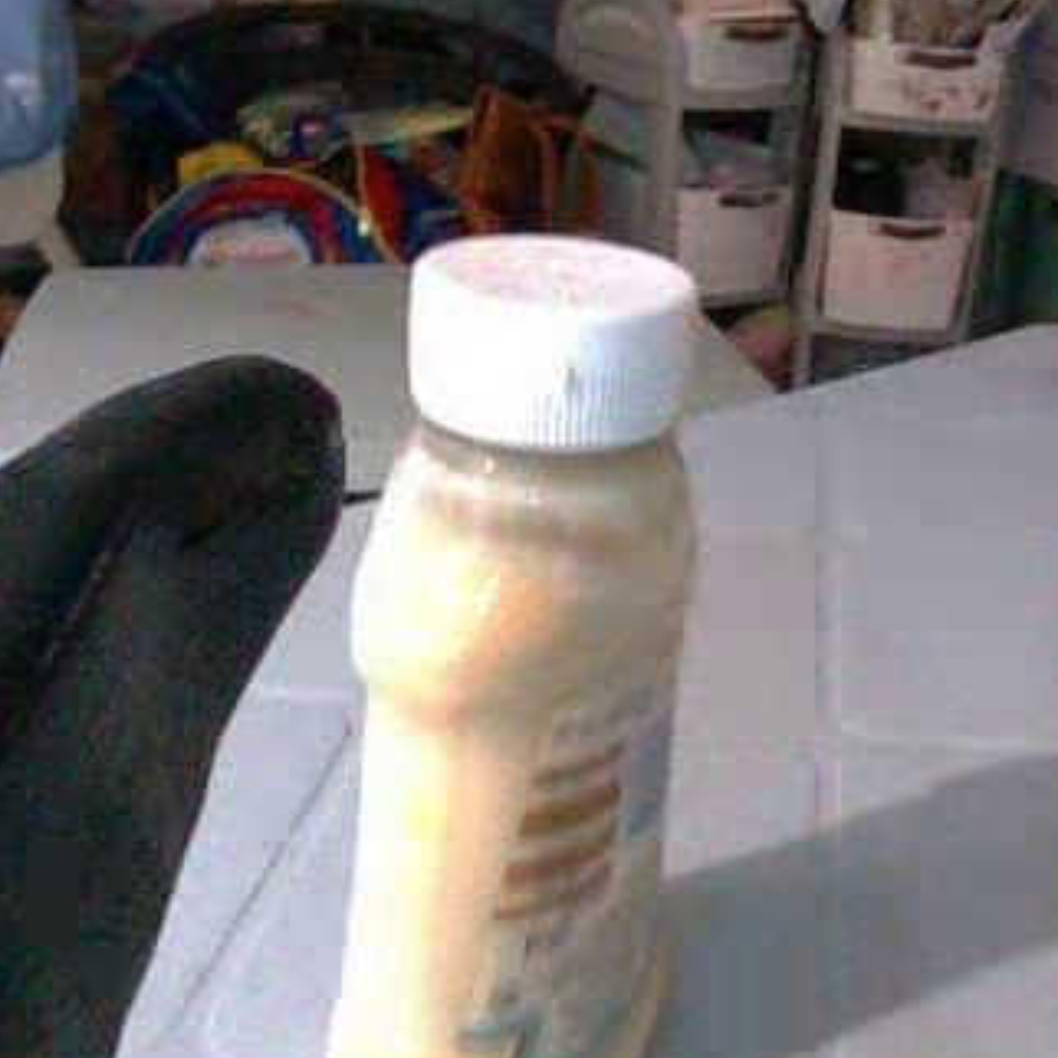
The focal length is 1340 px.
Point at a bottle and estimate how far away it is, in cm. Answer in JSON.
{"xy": [517, 698], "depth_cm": 17.2}
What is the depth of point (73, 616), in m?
0.066
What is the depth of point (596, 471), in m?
0.171
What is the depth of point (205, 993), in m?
0.232
